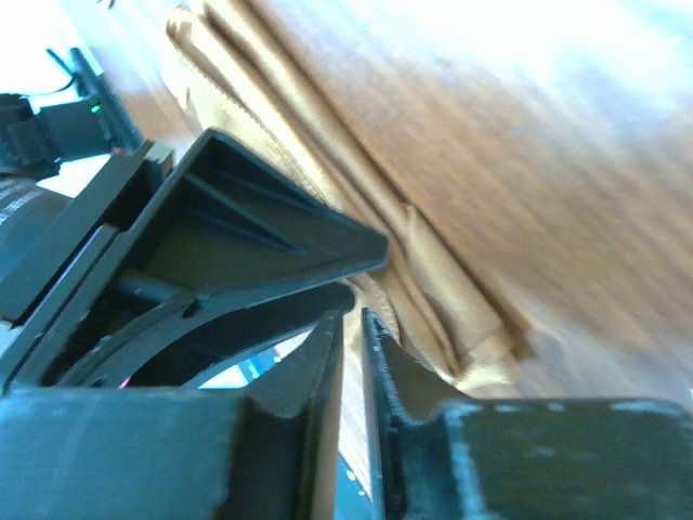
the spot at 472,121 z distance from camera (centimetres):
14
the spot at 274,325 z distance from camera (centimetres):
19
the spot at 497,186 z distance from camera (centimetres):
15
the spot at 207,51 z distance from camera (centimetres):
22
the spot at 90,351 z distance from camera (centimetres):
11
the spot at 140,36 z distance from camera (centimetres):
35
d(the spot at 497,186, the spot at 274,325) (centimetres):
11
